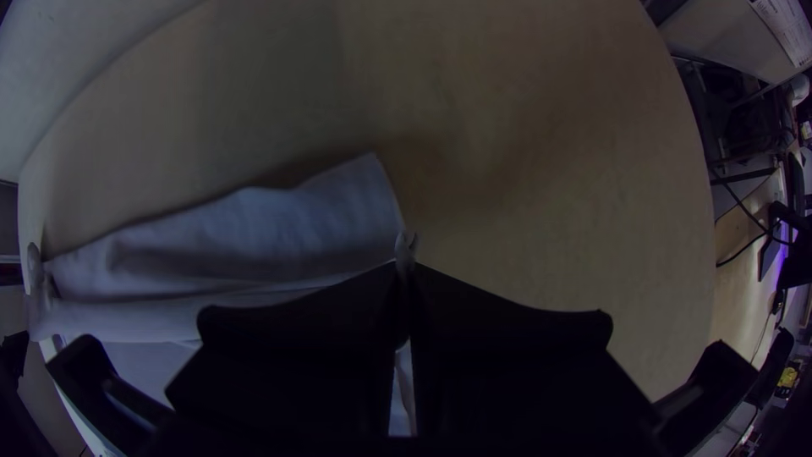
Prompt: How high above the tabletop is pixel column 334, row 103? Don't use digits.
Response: Zero centimetres

